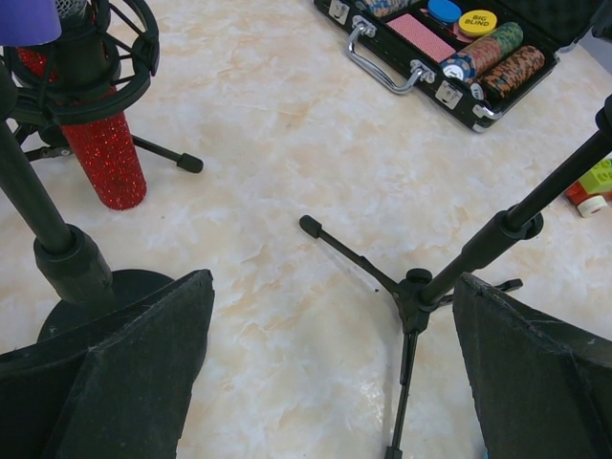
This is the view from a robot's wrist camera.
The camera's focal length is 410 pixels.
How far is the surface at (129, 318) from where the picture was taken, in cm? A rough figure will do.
The depth is 10 centimeters.
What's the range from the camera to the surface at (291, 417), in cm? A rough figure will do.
It's roughly 30 centimeters from the lens.
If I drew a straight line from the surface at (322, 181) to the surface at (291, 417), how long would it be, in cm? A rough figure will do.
22 centimeters or so.
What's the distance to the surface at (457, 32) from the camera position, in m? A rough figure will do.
Around 0.57 meters.
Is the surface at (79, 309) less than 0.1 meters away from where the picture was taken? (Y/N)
N
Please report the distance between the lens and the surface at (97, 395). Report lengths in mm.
Roughly 79 millimeters from the viewpoint.
